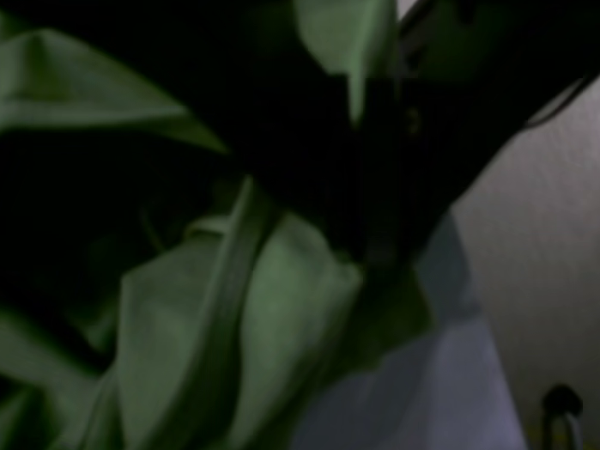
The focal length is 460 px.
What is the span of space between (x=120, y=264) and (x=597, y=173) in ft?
3.335

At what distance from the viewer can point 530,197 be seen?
92.0cm

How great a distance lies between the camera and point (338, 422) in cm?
20.7

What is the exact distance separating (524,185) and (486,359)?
0.826 m

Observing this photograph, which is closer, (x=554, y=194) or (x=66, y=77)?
(x=66, y=77)

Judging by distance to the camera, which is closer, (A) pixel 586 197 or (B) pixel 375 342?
(B) pixel 375 342

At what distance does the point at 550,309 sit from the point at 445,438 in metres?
0.914

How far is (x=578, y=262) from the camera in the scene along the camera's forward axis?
3.119 ft

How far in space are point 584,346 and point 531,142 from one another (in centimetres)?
48.9

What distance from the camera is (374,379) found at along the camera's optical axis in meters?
0.202

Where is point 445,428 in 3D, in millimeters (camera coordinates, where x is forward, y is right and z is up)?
(208, 66, -92)

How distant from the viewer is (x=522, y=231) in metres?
0.935

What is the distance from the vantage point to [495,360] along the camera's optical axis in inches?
7.92

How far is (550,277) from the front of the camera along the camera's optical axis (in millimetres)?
958

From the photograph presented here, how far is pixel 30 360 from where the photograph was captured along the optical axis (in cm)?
18.2

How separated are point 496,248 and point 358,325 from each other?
854mm

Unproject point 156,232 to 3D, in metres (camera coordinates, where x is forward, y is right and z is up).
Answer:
(0.183, -0.053, -0.002)

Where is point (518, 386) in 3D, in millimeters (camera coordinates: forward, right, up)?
(1015, 495, -367)

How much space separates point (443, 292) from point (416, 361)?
33 millimetres

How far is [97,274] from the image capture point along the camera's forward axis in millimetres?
188

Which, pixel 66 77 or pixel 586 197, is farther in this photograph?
pixel 586 197
